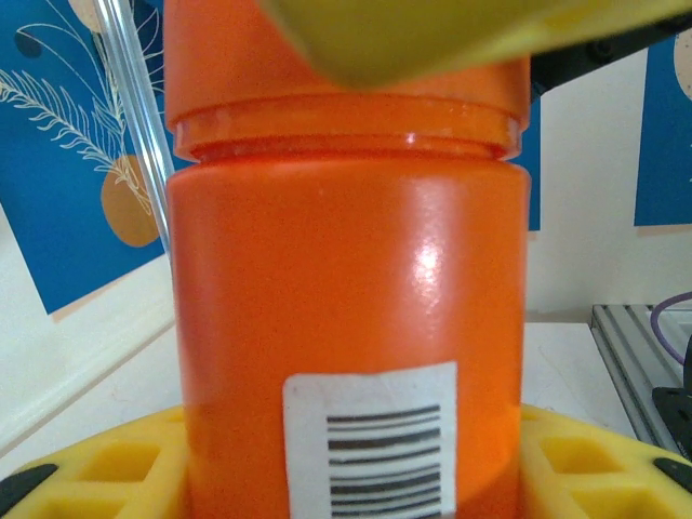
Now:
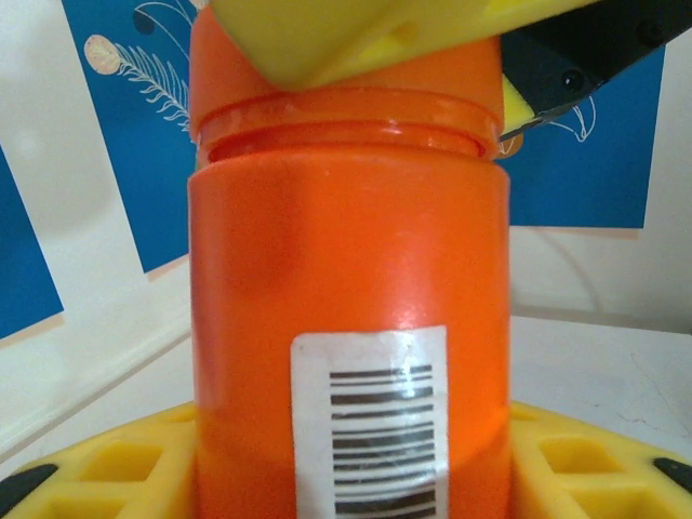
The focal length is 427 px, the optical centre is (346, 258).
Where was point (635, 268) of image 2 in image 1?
[536, 268]
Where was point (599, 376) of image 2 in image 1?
hidden
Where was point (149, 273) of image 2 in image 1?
[54, 313]
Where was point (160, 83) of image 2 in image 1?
[53, 110]
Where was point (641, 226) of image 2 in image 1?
[538, 228]
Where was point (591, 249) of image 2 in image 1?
hidden
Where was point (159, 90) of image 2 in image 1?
[52, 116]
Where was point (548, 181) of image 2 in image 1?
hidden
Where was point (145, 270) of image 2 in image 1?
[48, 311]
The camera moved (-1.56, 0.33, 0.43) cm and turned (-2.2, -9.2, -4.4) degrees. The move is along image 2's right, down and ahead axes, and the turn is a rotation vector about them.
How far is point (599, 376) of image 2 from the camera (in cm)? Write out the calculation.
In image 1: hidden, so can't triangulate
Depth ≈ 48.7 cm
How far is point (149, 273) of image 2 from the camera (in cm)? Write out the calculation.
In image 1: (54, 313)
Lens distortion: small
With the camera's turn undone = (54, 313) rotated by (2.2, 9.2, 4.4) degrees = (144, 274)
Disparity in x = 144 − 149 = -5 px, too small to triangulate
Depth ≈ 65.6 cm
